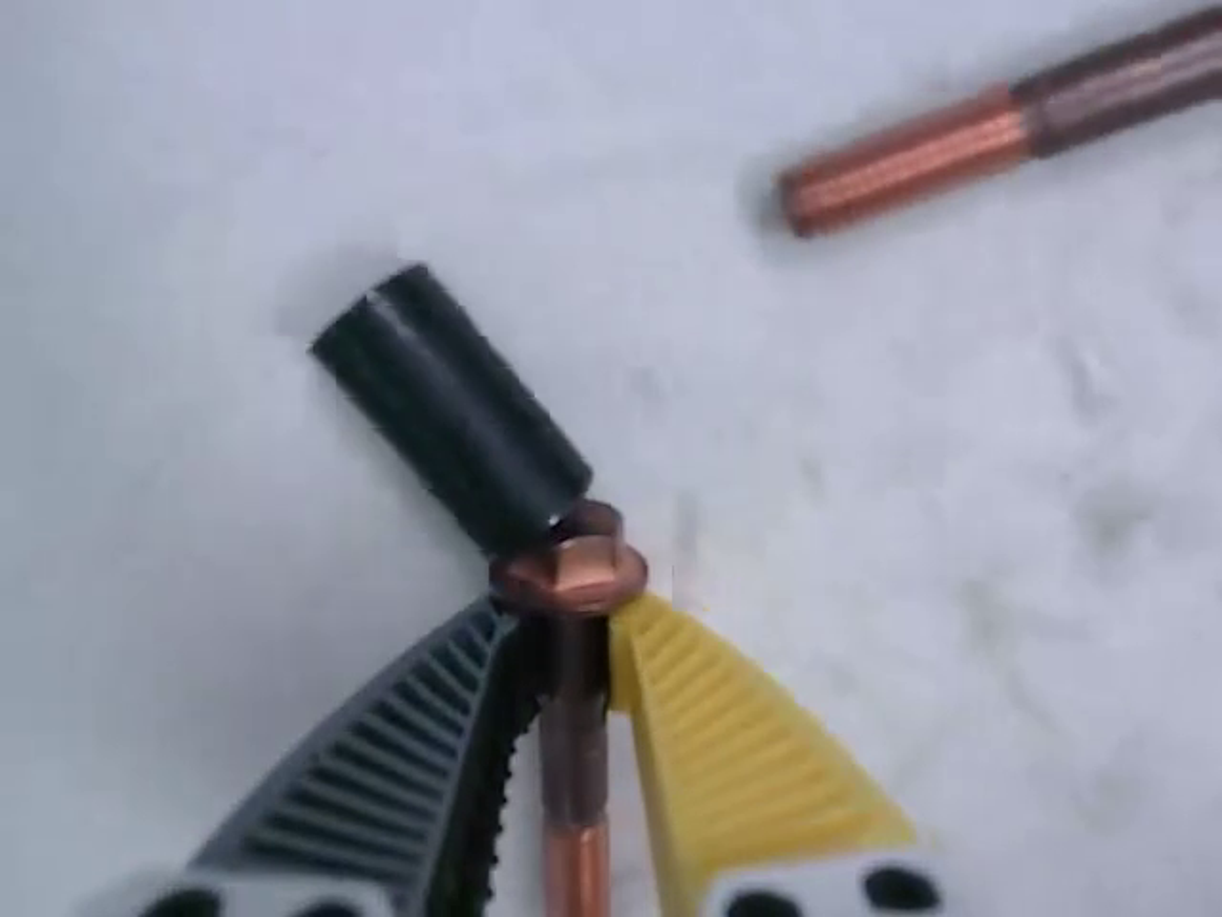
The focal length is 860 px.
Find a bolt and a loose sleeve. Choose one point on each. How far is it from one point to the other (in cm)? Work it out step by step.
Bolt: at (569, 805), depth ≈ 12.3 cm
Loose sleeve: at (449, 405), depth ≈ 11.1 cm
Offset across the image ≈ 5.8 cm
Depth offset = 12.3 - 11.1 = 1.2 cm
Total distance = √(offset across the image² + depth offset²) = √(5.8² + 1.2²) = 5.9 cm
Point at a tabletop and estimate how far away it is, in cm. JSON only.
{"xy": [955, 480], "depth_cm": 12.3}
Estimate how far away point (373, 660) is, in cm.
13.2
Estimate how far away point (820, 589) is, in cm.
12.7
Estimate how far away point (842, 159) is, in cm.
10.9
